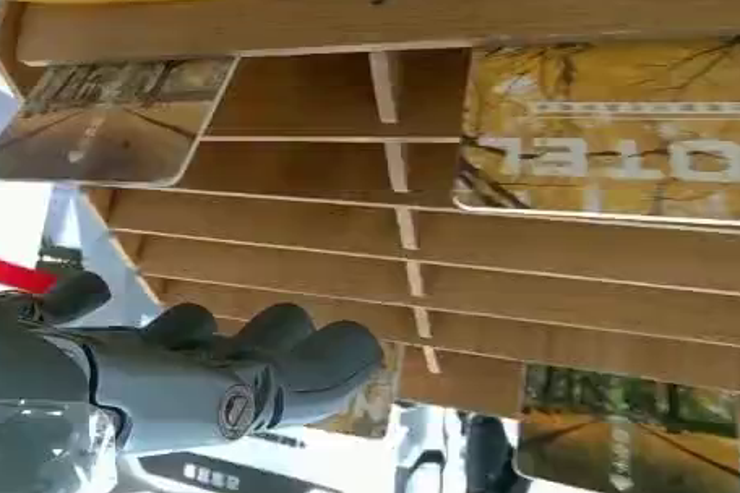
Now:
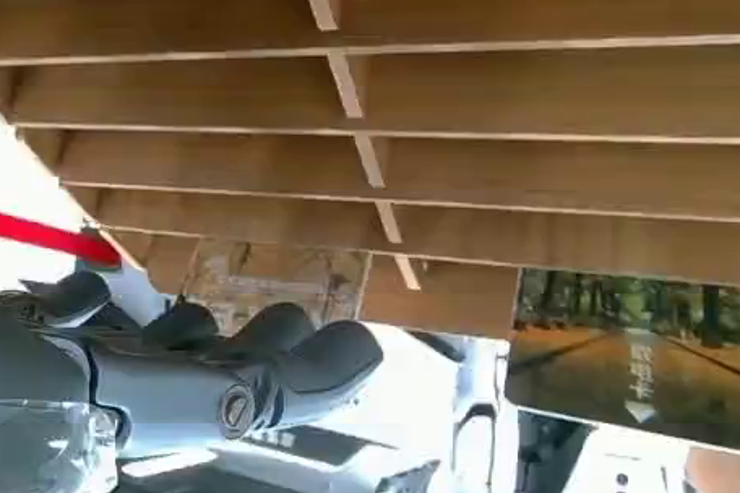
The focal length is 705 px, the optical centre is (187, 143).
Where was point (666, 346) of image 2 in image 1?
[639, 431]
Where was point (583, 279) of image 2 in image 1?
[574, 374]
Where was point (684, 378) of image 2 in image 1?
[653, 457]
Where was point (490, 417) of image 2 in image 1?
[439, 464]
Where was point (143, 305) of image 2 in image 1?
hidden
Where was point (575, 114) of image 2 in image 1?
[581, 262]
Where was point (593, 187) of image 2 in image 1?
[587, 309]
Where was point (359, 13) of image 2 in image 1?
[425, 178]
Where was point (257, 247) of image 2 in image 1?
hidden
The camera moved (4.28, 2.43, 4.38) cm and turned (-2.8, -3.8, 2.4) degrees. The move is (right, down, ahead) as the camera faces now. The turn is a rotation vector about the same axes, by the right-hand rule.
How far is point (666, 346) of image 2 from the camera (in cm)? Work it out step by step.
Same point in image 1: (639, 431)
Lens distortion: small
With the camera's turn undone = (639, 431) rotated by (2.8, 3.8, -2.4) degrees = (710, 383)
Parallax in x = 710 - 666 = 44 px
Pixels from centre = 710 - 187 = 523 px
Depth = (focal length · move right - pixels from centre · move ahead) / parallax = (705 · 4.28 - 523 · 4.38) / 44 = (3017.4 - 2290.74) / 44 = 726.66 / 44 = 16.5 cm
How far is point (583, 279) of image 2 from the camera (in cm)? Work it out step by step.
Same point in image 1: (574, 374)
Lens distortion: small
With the camera's turn undone = (574, 374) rotated by (2.8, 3.8, -2.4) degrees = (640, 327)
Parallax in x = 640 - 583 = 57 px
Pixels from centre = 640 - 187 = 453 px
Depth = (focal length · move right - pixels from centre · move ahead) / parallax = (705 · 4.28 - 453 · 4.38) / 57 = (3017.4 - 1984.14) / 57 = 1033.26 / 57 = 18.1 cm
